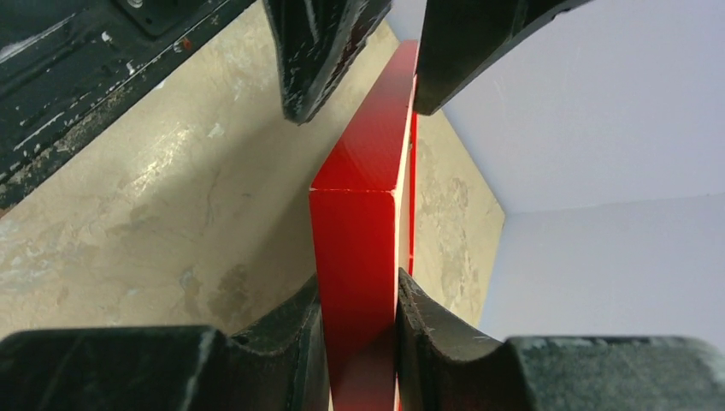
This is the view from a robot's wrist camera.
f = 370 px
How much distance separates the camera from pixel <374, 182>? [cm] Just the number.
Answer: 8.6
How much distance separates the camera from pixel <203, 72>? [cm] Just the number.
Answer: 40.6
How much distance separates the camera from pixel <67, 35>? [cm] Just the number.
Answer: 32.1
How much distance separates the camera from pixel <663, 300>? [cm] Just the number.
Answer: 62.5
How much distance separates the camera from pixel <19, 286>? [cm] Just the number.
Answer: 28.1
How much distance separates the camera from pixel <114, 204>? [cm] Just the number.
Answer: 33.1
